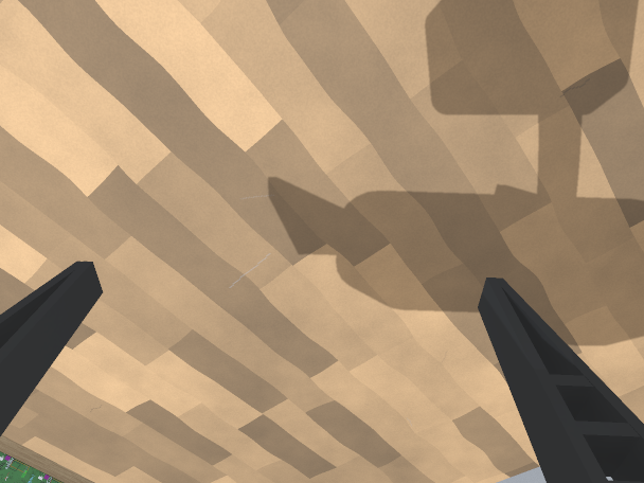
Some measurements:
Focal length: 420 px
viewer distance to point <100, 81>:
6 inches.
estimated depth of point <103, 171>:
7 inches.
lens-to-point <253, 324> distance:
9 inches.
